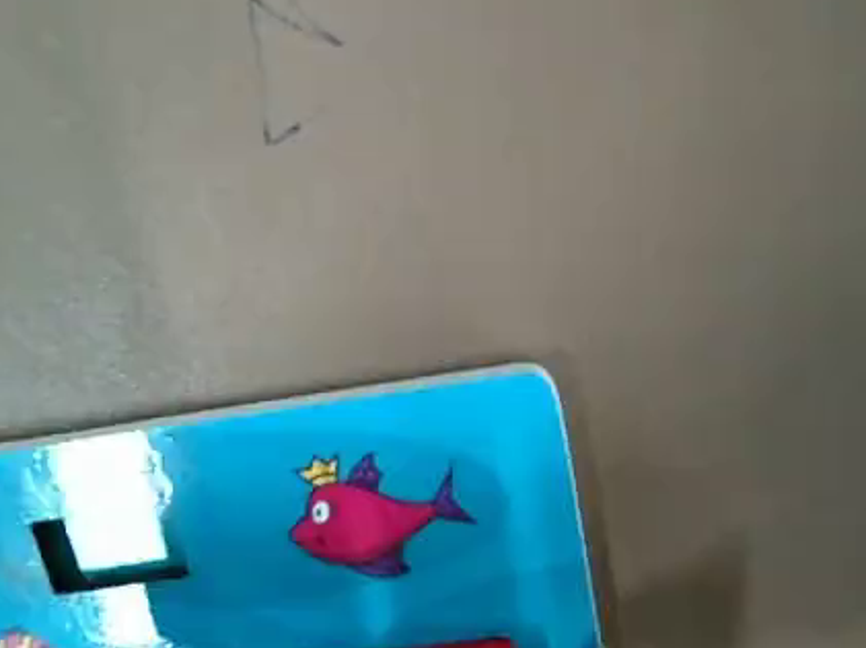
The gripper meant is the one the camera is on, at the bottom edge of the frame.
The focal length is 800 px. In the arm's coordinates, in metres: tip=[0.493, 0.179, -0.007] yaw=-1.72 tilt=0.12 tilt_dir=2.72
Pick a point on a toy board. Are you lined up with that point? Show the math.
Toy board: pixel (451, 587)
Going straight down, the gripper lands at: (469, 642)
Offset right in the image ≈ -0.002 m
Offset up in the image ≈ 0.018 m
Image right, in the arm's axes = (cos(yaw), sin(yaw)) = (cos(-1.72), sin(-1.72)) = (-0.149, -0.989)
Image up, in the arm's axes = (-sin(yaw), cos(yaw)) = (0.989, -0.149)
Move = offset right × image right + offset up × image up = -0.002 × (-0.149, -0.989) + 0.018 × (0.989, -0.149) = (0.018, -0.001) m
New position = tip + move = (0.493, 0.179) + (0.018, -0.001) = (0.511, 0.178) m
Length of the move = √(0.018² + (-0.001)²) = 0.018 m
Lined up (within 0.02 m)? 0.018 < 0.02, so yes
